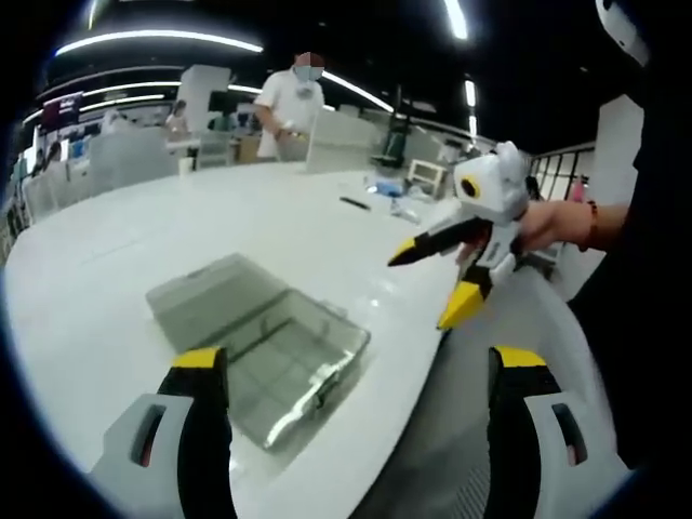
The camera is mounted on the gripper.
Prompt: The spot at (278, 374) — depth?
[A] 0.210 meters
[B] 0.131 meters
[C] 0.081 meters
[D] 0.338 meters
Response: [A] 0.210 meters

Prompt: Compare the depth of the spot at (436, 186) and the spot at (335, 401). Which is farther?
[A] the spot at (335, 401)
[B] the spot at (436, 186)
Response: [B] the spot at (436, 186)

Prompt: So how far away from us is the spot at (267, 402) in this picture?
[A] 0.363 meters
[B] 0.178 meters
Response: [B] 0.178 meters

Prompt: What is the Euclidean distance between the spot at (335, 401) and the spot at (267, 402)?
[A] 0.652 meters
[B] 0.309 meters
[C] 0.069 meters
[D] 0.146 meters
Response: [C] 0.069 meters

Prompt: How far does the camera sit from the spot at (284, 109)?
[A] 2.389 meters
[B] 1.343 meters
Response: [B] 1.343 meters

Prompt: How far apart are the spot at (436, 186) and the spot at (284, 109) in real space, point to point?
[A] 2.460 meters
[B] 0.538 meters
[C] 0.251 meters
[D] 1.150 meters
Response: [D] 1.150 meters

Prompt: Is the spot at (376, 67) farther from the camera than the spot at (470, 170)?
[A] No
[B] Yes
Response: [B] Yes

